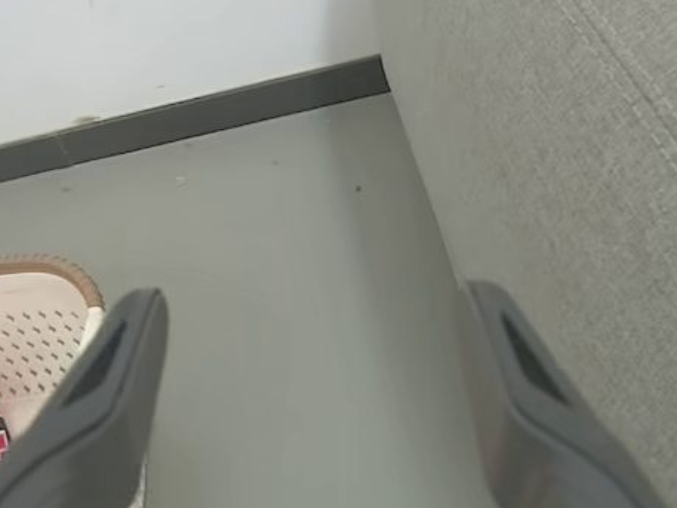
Seen from the camera, the surface at (137, 194) lies at a depth of 0.713 meters.
Seen from the camera, the surface at (538, 286) lies at a depth of 0.279 meters.
Seen from the camera, the surface at (30, 227) lies at a depth of 0.703 meters.
Seen from the camera, the surface at (571, 172) lies at a depth of 0.254 meters.
Seen from the camera, the surface at (243, 402) lies at a depth of 0.550 meters.
Seen from the camera, the surface at (457, 5) lies at a depth of 0.339 meters.
The distance between the lens and the surface at (98, 36) is 0.650 meters.
